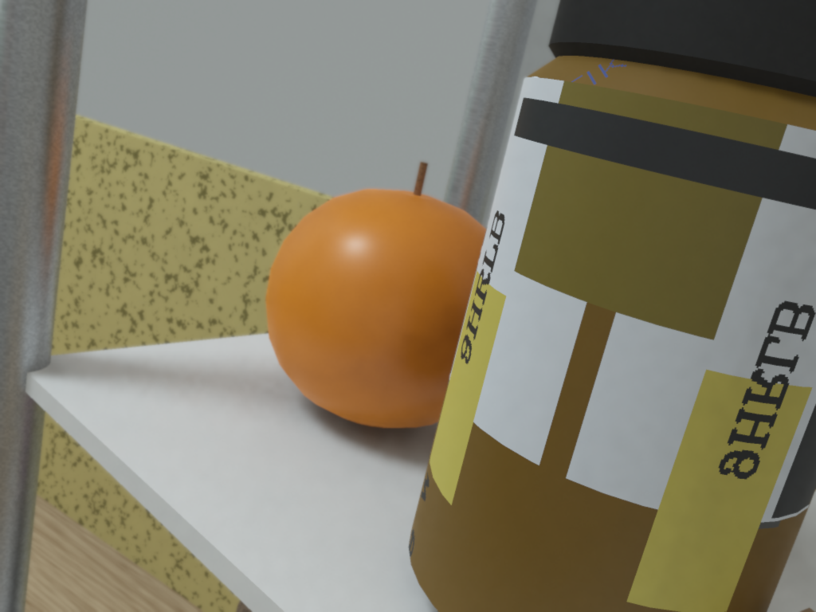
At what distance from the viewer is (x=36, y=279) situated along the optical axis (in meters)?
0.224

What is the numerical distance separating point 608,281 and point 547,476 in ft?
0.119

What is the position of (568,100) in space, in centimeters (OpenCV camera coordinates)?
(2.7, -3.5, 13.1)

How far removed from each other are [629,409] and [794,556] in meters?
0.136

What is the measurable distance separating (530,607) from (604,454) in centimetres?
3.3

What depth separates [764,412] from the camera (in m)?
0.127

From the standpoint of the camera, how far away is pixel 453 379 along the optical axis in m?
0.162

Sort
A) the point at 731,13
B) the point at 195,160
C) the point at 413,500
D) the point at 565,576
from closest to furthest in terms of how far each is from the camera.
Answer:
the point at 731,13
the point at 565,576
the point at 413,500
the point at 195,160

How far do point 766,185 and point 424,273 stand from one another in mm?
109

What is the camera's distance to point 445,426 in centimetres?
16.2

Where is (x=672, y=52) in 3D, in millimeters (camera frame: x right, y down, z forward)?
(41, -39, 121)

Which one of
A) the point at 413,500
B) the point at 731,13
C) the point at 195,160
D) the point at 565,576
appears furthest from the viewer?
the point at 195,160

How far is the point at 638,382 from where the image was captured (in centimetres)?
12.7

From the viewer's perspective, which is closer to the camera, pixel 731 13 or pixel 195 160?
pixel 731 13

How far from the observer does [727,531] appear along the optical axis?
133mm

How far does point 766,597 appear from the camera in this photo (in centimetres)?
14.8

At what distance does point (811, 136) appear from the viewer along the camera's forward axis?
114 mm

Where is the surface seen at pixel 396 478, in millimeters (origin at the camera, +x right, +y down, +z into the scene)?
(-3, 49, 219)

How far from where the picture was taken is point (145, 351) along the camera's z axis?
267mm

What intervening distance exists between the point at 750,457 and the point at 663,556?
0.022 metres

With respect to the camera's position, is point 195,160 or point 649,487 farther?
point 195,160
